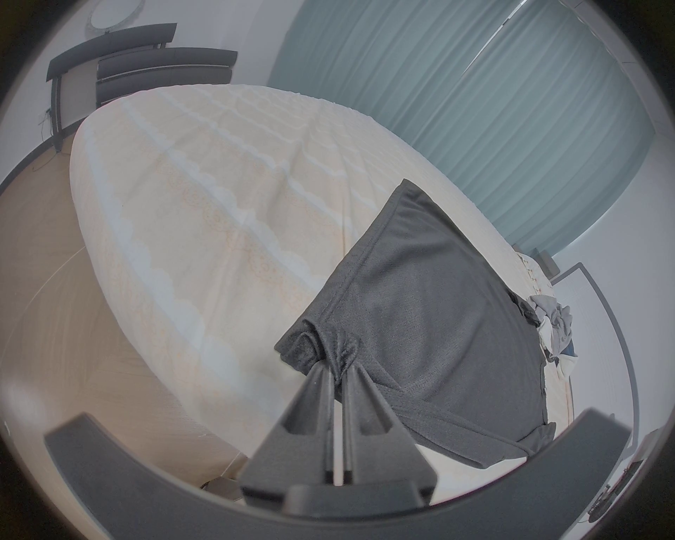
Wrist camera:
**Estimate the distance from the camera to the point at (467, 260).**
Approx. 0.295 m

**Is the point at (428, 146) farther from the camera than the point at (338, 232)? (yes/no)**
Yes

**Report the depth value at the point at (326, 267).**
Approx. 0.142 m

**what is distance between the point at (340, 254) and the point at (436, 162)**
Approx. 1.586 m

**How far away does the point at (340, 254) sit from the point where this was shot?**
Approx. 0.156 m

**When you look at this picture and think about how far things are from the camera, which would you say is nearer, the point at (436, 162) or the point at (372, 290)?**
The point at (372, 290)

**Distance between the point at (326, 267) and the point at (428, 146) please**
Approx. 1.607 m

